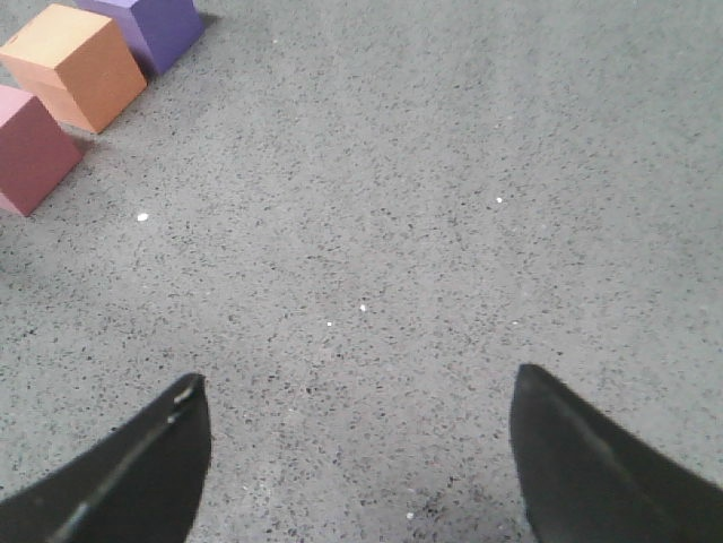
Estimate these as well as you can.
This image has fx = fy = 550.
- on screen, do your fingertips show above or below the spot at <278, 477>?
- above
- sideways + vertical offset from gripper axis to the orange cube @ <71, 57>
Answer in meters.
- 0.200 metres to the left and 0.065 metres up
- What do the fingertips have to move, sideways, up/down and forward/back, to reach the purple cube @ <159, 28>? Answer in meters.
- 0.160 metres to the left, 0.085 metres up and 0.372 metres forward
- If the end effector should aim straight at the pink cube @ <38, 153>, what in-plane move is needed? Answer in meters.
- 0.219 metres to the left and 0.005 metres up
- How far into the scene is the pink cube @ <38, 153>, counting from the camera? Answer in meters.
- around 0.376 metres
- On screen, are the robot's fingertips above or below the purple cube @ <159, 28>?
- below
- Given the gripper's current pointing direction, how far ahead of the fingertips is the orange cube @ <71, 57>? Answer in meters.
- around 0.305 metres
